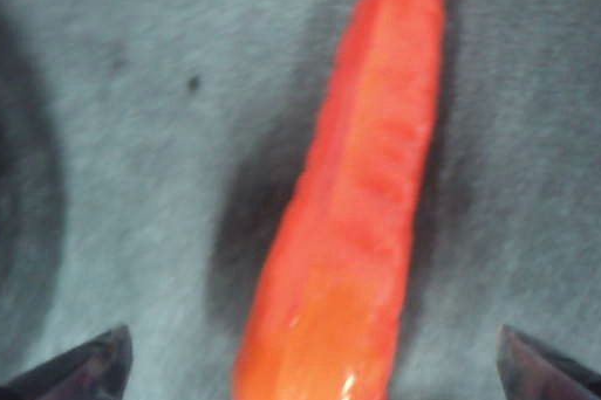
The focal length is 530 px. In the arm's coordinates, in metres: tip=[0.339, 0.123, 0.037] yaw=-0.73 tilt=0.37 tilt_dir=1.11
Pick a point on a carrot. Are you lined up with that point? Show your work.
Carrot: pixel (343, 241)
Where the gripper would land: (316, 339)
Error right in the picture: about 0.007 m
Error up in the picture: about 0.025 m
Picture right, in the arm's axes = (cos(yaw), sin(yaw)) = (cos(-0.73), sin(-0.73)) = (0.745, -0.667)
Picture up, in the arm's axes = (-sin(yaw), cos(yaw)) = (0.667, 0.745)
Move = error right * picture right + error up * picture up = 0.007 * (0.745, -0.667) + 0.025 * (0.667, 0.745) = (0.022, 0.014) m
New position = tip + move = (0.339, 0.123) + (0.022, 0.014) = (0.361, 0.137) m
Length of the move = sqrt(0.022^2 + 0.014^2) = 0.026 m
Lined up (within 0.02 m)? 0.026 >= 0.02, so no
